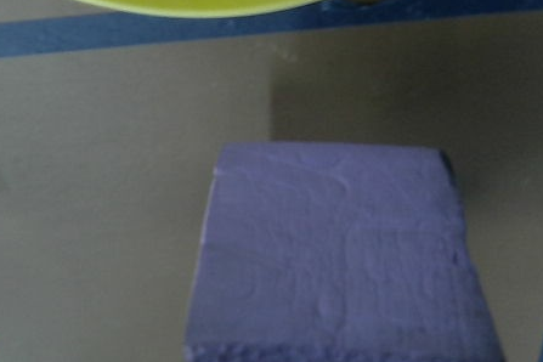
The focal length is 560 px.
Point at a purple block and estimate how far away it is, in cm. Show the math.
Location: (343, 276)
Edges: (193, 287), (480, 287)
Size in pixels = 480 - 193 = 287 px
True size ≈ 5.3 cm
Distance from the camera = focal length * true size / size in pixels = 560 * 5.3 / 287 = 10.3 cm
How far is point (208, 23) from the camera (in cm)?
15.1
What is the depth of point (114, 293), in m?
0.21
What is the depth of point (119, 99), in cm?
16.4
